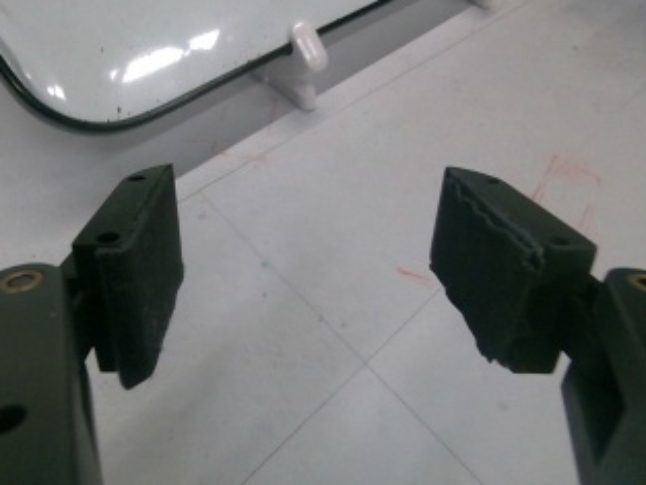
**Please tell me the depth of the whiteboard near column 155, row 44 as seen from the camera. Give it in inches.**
6.1 in

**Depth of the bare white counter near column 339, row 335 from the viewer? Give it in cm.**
15.7 cm

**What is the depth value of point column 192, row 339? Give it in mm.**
145 mm

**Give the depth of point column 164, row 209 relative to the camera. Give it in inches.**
3.8 in

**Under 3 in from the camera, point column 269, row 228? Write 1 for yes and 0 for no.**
0

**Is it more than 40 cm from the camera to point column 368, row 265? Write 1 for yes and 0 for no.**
0

